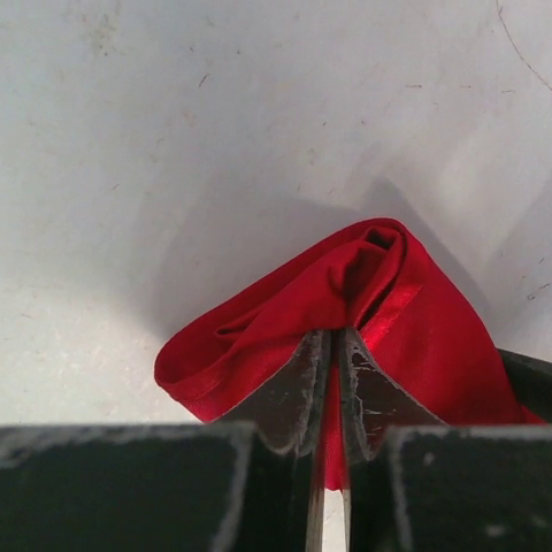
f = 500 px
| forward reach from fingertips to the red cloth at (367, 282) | 1 centimeter. |
